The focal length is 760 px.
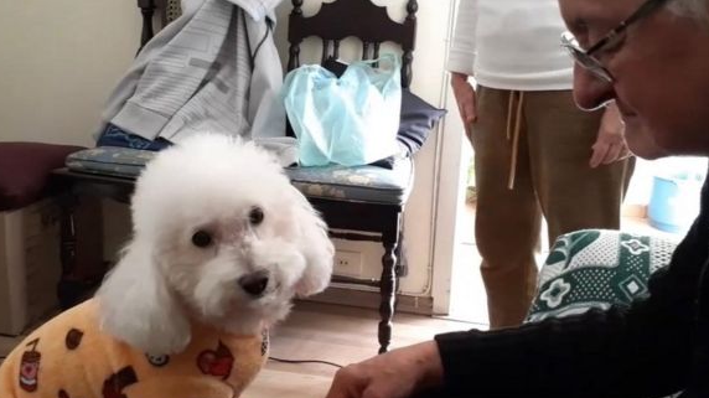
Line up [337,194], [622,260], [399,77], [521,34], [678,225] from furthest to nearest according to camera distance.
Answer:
1. [678,225]
2. [399,77]
3. [337,194]
4. [521,34]
5. [622,260]

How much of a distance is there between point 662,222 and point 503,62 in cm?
238

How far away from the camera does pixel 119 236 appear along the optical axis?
8.82 feet

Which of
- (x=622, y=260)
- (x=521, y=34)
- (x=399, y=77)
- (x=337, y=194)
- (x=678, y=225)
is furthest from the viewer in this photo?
(x=678, y=225)

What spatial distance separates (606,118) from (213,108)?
3.82ft

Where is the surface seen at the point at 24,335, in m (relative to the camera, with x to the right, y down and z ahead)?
(-0.99, 0.41, 2.26)

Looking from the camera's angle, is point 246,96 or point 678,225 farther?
point 678,225

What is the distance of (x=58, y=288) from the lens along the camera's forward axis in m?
2.22

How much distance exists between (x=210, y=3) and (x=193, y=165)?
1130 millimetres

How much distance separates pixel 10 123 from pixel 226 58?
937 mm

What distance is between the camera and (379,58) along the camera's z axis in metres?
2.32

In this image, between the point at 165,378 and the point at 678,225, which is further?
the point at 678,225

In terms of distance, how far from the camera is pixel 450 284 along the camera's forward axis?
2548mm

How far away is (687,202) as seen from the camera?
3.58 m

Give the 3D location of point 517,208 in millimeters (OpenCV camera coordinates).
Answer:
(363, 22, 1706)

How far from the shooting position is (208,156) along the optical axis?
121cm

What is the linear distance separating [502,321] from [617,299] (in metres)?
0.81

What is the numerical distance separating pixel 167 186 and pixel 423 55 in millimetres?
1394

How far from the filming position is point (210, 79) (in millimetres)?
2205

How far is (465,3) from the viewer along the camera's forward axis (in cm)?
177

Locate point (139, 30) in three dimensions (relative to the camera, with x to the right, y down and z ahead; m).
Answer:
(-0.71, -0.56, 2.50)

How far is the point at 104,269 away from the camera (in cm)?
269

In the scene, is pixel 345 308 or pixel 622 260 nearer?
pixel 622 260
